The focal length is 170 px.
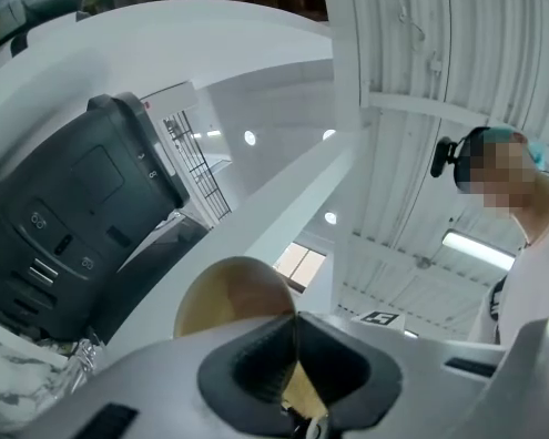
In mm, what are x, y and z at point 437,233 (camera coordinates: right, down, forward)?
(1804, 131, 1354)

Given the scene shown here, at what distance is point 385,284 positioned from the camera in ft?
8.027

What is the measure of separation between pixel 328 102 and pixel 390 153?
141.2 cm

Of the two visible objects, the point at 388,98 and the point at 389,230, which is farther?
the point at 389,230

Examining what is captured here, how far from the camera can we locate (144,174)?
532 mm

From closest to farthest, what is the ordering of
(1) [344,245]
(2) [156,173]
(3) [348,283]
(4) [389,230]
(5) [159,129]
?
1. (2) [156,173]
2. (4) [389,230]
3. (1) [344,245]
4. (3) [348,283]
5. (5) [159,129]

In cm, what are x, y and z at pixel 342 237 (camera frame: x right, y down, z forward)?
(95.8, 25.7, 223.9)

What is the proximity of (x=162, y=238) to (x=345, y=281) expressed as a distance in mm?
3425

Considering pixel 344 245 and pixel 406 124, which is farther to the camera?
pixel 344 245

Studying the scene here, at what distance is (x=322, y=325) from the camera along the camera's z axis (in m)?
0.079

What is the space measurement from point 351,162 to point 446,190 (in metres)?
1.015

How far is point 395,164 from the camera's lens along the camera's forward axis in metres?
1.326

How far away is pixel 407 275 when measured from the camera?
78.04 inches

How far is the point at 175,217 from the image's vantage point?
42.14 inches

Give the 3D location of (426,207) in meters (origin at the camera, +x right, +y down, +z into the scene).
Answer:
(1.549, -0.145, 1.315)

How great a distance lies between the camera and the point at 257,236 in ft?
2.024

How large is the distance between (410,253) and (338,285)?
5.849 feet

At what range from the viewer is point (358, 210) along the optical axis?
1.957 m

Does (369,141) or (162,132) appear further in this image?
(162,132)

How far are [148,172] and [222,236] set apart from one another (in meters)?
0.371

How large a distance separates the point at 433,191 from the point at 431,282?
59.88 inches

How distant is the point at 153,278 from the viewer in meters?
0.740

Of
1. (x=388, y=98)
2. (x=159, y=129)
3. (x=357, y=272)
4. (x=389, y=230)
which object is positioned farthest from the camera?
(x=159, y=129)
